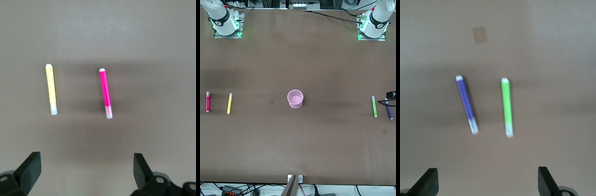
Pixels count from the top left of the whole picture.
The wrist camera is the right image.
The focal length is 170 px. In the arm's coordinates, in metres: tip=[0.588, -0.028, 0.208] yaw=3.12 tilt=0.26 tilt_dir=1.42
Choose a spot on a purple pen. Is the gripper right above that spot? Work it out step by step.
Purple pen: at (466, 104)
Spot straight below the gripper: (498, 100)
Offset right in the picture ≈ -0.068 m
Offset up in the picture ≈ -0.006 m
Picture right, in the arm's axes = (cos(yaw), sin(yaw)) = (cos(3.12), sin(3.12)) = (-1.000, 0.022)
Picture up, in the arm's axes = (-sin(yaw), cos(yaw)) = (-0.022, -1.000)
Move = offset right × picture right + offset up × picture up = -0.068 × (-1.000, 0.022) + (-0.006) × (-0.022, -1.000) = (0.068, 0.005) m
Goal = tip + move = (0.588, -0.028) + (0.068, 0.005) = (0.656, -0.023) m
Length of the move = √(0.068² + 0.005²) = 0.068 m
Lined up (within 0.02 m)? 0.068 ≥ 0.02, so no
